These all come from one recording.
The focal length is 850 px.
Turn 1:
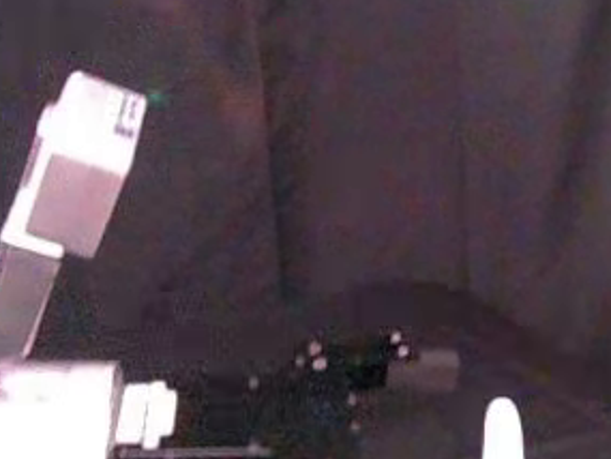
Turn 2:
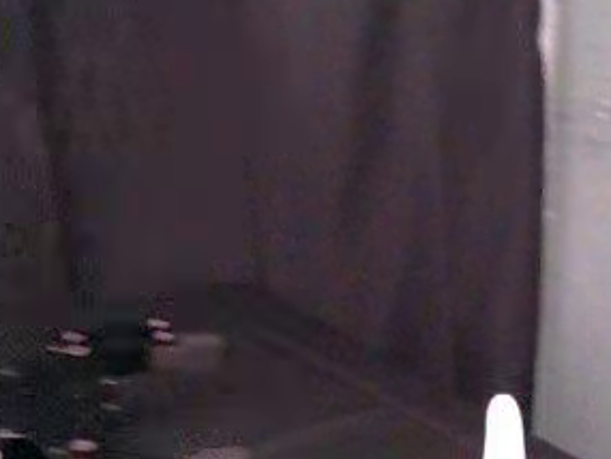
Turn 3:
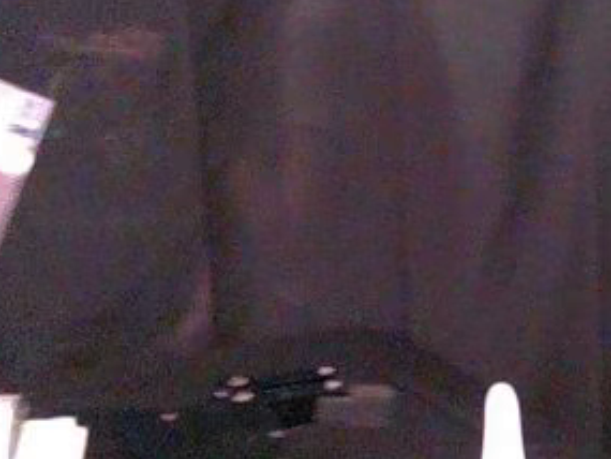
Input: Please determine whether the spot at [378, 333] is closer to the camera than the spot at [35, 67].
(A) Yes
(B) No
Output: B
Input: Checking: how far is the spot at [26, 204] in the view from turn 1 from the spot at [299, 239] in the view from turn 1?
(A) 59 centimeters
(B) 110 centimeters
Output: A
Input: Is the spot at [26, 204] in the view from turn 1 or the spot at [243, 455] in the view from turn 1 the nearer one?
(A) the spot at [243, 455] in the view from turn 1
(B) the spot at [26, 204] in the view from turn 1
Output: B
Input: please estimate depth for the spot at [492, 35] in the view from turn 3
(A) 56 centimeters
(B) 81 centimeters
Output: B
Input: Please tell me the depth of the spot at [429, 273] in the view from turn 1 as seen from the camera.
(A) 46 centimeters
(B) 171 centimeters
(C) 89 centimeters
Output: C
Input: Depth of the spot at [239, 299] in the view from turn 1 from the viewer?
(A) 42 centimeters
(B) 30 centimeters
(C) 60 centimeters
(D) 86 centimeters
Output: D
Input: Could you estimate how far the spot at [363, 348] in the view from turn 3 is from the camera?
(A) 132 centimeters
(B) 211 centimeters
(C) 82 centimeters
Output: C
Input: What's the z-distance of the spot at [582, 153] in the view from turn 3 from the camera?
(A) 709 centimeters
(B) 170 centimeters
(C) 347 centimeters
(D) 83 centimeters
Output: D
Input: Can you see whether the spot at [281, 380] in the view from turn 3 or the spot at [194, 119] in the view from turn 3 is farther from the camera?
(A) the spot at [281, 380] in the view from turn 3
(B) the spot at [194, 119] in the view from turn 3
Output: B
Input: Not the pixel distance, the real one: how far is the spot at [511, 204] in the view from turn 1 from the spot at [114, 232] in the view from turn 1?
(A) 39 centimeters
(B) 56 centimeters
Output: A
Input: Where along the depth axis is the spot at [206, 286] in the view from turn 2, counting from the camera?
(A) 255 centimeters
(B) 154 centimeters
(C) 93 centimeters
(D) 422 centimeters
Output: C
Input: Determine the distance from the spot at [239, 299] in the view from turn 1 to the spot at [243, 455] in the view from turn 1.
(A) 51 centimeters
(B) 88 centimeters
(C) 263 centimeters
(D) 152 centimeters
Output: A
